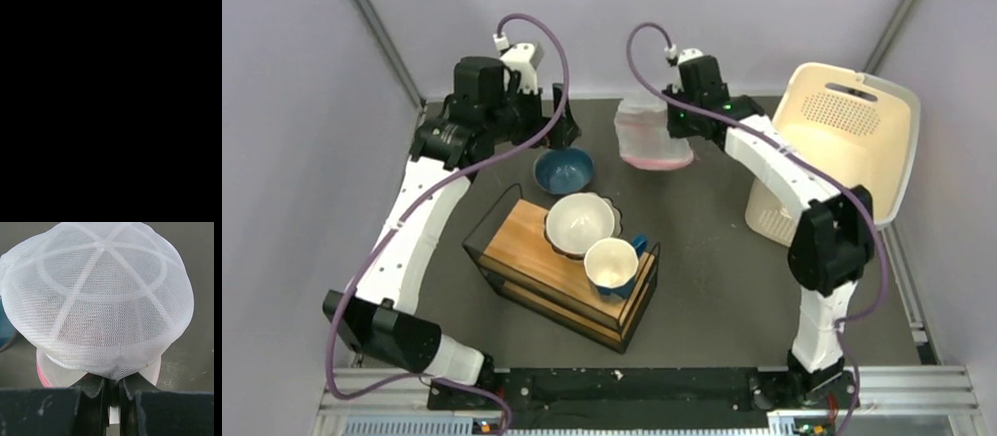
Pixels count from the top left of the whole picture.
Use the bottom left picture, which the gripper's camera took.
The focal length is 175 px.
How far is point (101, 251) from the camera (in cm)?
9.6
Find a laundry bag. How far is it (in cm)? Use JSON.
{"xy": [95, 302], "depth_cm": 8.7}
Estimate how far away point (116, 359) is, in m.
0.086
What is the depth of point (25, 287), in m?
0.094
